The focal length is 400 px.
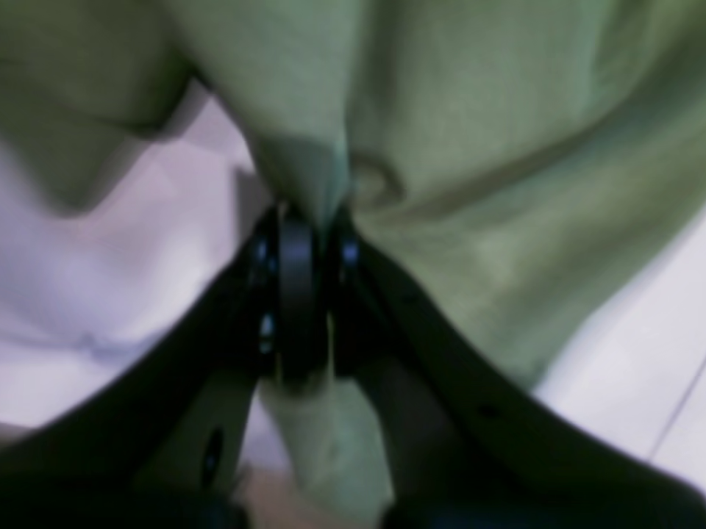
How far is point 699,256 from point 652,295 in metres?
0.02

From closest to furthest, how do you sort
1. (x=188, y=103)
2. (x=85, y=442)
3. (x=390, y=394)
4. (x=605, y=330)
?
1. (x=85, y=442)
2. (x=390, y=394)
3. (x=188, y=103)
4. (x=605, y=330)

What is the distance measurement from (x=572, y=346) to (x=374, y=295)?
0.12 m

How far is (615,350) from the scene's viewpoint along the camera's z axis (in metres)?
0.17

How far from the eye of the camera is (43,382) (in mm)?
173

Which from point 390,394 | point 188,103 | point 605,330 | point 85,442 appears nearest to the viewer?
point 85,442

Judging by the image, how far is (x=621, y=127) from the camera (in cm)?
12.6

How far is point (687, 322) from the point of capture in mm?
166

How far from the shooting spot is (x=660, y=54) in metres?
0.12

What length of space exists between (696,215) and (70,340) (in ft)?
0.80

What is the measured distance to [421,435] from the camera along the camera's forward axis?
0.214 feet

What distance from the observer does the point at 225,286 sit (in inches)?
3.28

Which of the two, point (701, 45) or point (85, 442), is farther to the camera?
point (701, 45)

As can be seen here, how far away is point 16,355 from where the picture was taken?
16.7 cm

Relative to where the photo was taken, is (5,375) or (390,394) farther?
(5,375)

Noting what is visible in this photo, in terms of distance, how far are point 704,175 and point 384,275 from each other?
11.6 centimetres

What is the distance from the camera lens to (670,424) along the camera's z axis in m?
0.19

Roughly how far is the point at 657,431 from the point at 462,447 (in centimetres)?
18.7

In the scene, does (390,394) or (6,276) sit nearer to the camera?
(390,394)

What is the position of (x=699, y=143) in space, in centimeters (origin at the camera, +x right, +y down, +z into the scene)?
(10.2, -3.6, 12.9)

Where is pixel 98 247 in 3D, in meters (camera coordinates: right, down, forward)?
(-0.098, -0.007, 0.146)

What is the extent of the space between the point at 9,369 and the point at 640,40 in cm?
26.8

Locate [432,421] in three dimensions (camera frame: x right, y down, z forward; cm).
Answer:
(1.2, 2.3, 6.2)
